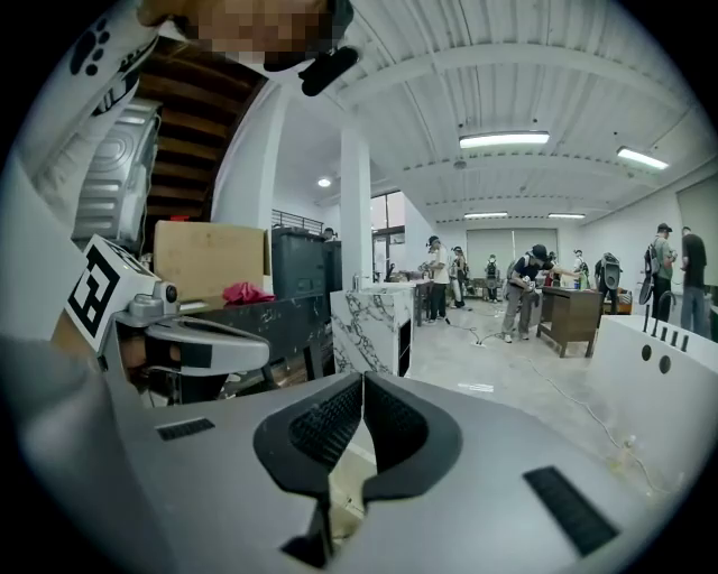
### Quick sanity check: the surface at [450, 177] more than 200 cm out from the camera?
Yes

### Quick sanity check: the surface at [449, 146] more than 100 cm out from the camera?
Yes

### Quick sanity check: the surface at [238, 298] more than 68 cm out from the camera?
No

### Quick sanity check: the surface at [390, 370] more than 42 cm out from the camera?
Yes

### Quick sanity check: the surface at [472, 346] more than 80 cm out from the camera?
Yes

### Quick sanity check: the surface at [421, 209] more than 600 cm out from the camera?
No

